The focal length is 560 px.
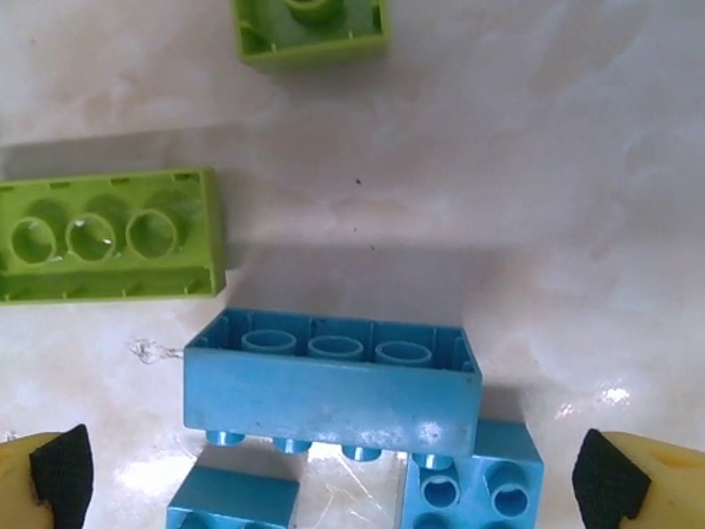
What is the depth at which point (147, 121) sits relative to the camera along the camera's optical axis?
0.142m

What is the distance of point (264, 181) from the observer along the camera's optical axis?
14.3 centimetres

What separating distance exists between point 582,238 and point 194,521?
0.398 feet

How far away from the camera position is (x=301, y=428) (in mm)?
121

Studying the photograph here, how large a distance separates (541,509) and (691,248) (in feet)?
0.259

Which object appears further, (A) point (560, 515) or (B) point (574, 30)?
(A) point (560, 515)

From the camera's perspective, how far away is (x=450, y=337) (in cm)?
14.3

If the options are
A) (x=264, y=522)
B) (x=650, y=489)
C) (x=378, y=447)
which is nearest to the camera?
(x=650, y=489)

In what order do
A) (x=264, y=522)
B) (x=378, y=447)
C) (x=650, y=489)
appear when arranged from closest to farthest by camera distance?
(x=650, y=489) → (x=378, y=447) → (x=264, y=522)

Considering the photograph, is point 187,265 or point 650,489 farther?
point 187,265

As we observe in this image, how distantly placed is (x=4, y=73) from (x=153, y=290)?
71mm

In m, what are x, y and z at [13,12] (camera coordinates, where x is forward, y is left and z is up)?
(0.138, 0.088, 0.065)

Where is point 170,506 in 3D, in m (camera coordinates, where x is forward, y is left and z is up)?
(0.144, 0.047, -0.063)

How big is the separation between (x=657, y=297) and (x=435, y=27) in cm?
8.6

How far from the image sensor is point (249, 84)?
13.8 cm

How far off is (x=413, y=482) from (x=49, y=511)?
0.275ft

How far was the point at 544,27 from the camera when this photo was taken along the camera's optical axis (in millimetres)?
131

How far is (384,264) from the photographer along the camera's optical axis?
0.477 feet

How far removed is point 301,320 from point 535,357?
2.41 inches

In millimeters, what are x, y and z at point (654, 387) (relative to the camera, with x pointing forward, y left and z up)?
(147, -77, -31)

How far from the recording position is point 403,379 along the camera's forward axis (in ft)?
0.387

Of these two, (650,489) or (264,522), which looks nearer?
(650,489)

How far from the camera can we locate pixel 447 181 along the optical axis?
0.460ft
